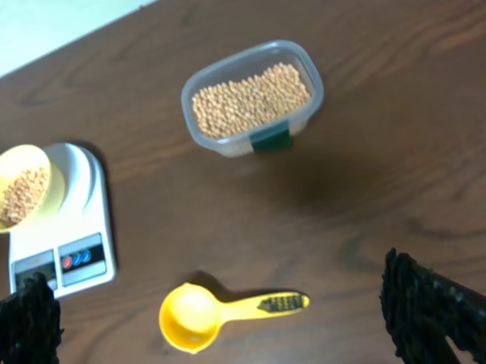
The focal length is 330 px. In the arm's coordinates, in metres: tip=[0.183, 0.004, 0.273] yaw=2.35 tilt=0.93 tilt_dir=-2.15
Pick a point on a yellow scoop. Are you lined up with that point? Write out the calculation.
Yellow scoop: pixel (211, 310)
Going straight down, the gripper lands at: (284, 333)
Gap right in the image ~ -0.074 m
Gap up in the image ~ 0.022 m
Image right, in the arm's axes = (cos(yaw), sin(yaw)) = (cos(2.35), sin(2.35)) = (-0.703, 0.711)
Image up, in the arm's axes = (-sin(yaw), cos(yaw)) = (-0.711, -0.703)
Move = gap right * image right + gap up * image up = -0.074 * (-0.703, 0.711) + 0.022 * (-0.711, -0.703) = (0.036, -0.068) m
Target = tip + move = (0.183, 0.004) + (0.036, -0.068) = (0.219, -0.064) m
Length of the move = sqrt(0.036**2 + (-0.068)**2) = 0.077 m
Lined up (within 0.02 m)? 0.077 >= 0.02, so no
